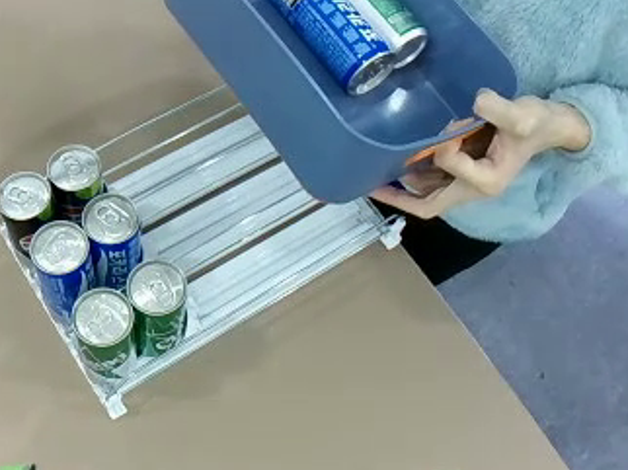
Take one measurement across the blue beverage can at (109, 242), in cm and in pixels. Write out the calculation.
Actual size: about 4.3 cm
Edge pixels: (92, 247), (139, 235)
Size in pixels = sqrt((139 - 92)^2 + (247 - 235)^2) = 49 px
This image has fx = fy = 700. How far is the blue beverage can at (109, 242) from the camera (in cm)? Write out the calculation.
Distance from the camera = focal length * actual size / size in pixels = 700 * 4.3 / 49 = 61.4 cm
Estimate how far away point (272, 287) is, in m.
0.747
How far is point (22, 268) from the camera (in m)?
0.736
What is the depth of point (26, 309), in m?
0.723
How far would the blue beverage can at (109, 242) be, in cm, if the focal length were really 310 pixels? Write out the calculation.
Distance from the camera = focal length * actual size / size in pixels = 310 * 4.3 / 49 = 27.2 cm
